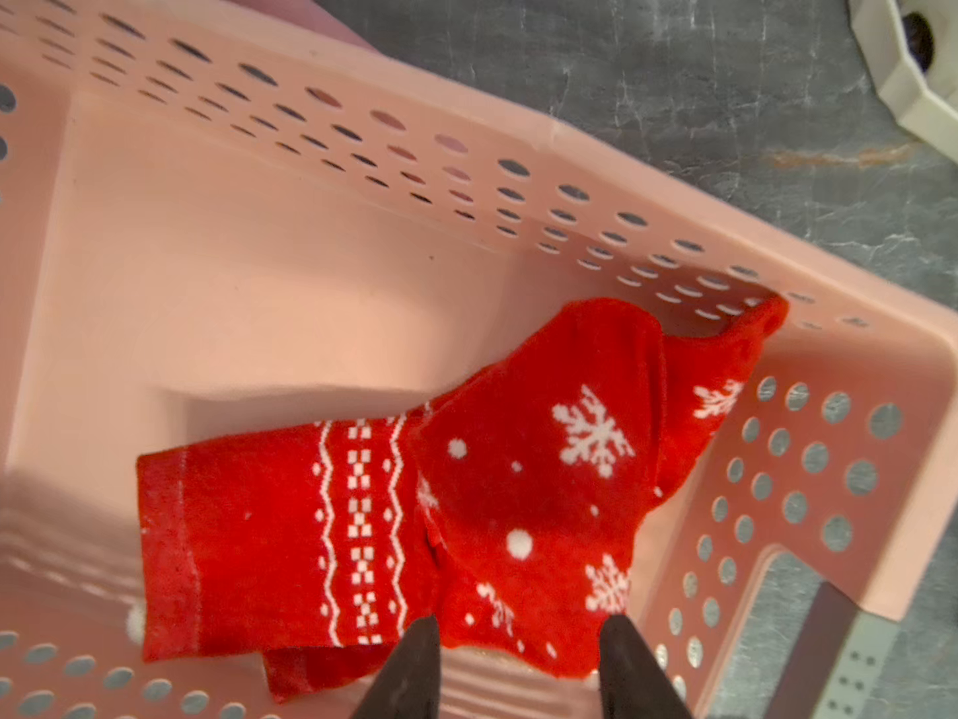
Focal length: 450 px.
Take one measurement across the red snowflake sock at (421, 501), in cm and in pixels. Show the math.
Real span ≈ 19.1 cm
Edges: (139, 524), (686, 480)
Span in the image = √((686 - 139)² + (524 - 480)²) = 549 px
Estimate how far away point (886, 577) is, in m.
0.105
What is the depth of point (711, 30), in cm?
16.4
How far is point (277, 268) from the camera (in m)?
0.170
